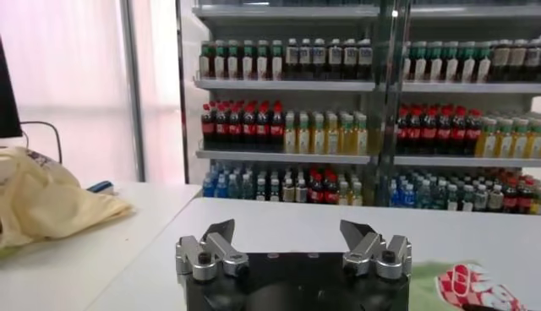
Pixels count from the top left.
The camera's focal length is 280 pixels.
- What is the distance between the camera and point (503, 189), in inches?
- Maybe 53.9 inches.
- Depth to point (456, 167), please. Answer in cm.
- Roughly 160.1 centimeters.
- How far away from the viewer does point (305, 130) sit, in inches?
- 55.1 inches, roughly.
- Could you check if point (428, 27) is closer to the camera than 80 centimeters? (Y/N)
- N
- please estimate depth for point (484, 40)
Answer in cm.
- Depth: 147.3 centimeters.
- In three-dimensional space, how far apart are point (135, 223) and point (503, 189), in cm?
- approx 164.3 centimeters
